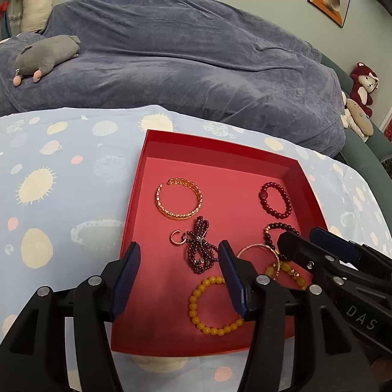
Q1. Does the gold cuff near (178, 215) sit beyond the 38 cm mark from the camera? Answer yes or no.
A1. No

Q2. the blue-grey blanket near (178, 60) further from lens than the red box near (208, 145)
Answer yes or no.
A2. Yes

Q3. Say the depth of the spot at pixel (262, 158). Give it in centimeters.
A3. Looks like 27.1 cm.

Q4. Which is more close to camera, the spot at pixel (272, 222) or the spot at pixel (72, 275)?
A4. That would be the spot at pixel (72, 275).

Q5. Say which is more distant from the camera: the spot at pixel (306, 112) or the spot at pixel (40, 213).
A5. I'd go with the spot at pixel (306, 112).

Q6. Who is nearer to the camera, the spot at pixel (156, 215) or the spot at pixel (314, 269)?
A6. The spot at pixel (314, 269) is closer to the camera.

